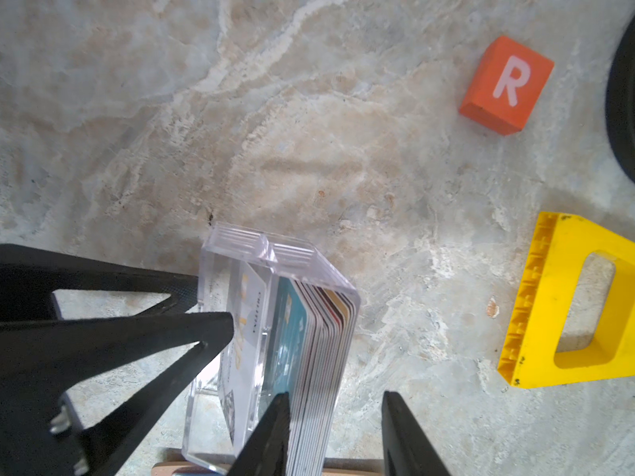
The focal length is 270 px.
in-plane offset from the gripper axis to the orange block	8.5 cm to the right and 10.2 cm up
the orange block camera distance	12.6 cm
